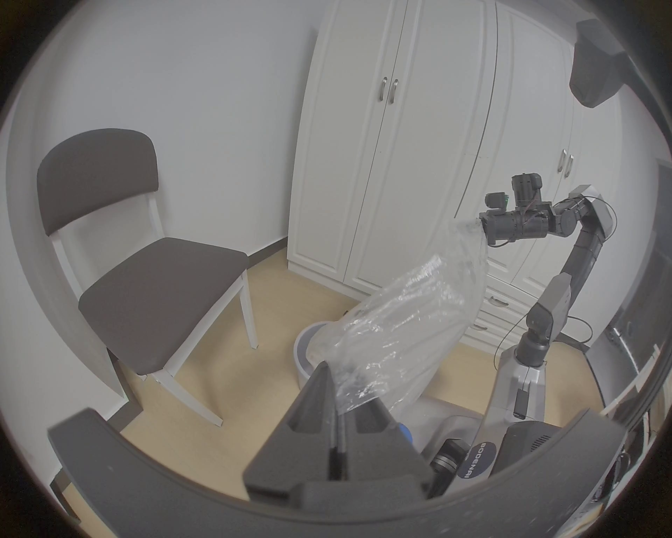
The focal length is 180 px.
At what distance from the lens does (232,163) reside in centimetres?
72.3

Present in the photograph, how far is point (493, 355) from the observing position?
2.652 feet

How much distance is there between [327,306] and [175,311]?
771 mm

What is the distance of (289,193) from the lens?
122.2 cm

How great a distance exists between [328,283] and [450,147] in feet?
3.052

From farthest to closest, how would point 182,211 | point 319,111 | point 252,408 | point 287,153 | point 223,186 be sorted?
point 287,153
point 223,186
point 319,111
point 182,211
point 252,408

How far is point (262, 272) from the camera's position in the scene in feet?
3.712

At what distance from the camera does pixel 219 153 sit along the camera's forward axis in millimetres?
632

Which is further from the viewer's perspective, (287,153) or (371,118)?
(287,153)

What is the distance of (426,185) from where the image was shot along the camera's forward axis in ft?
2.129

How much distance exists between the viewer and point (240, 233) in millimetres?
960

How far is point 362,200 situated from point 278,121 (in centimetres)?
69.6

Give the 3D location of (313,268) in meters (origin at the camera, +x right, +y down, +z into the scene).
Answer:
(-0.136, -0.005, 1.092)

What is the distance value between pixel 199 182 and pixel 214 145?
0.572 feet

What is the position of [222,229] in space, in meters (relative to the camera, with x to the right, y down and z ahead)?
(-0.587, -0.206, 0.835)

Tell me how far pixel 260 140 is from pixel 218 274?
819mm

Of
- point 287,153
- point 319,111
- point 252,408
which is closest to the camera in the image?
point 252,408

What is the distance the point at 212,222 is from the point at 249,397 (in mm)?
780

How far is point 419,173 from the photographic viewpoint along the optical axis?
641 millimetres

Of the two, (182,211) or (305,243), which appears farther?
(305,243)

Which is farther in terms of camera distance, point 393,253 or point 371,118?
point 393,253

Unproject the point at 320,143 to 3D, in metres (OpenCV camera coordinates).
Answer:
(-0.072, -0.590, 0.742)

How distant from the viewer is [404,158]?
63.6cm
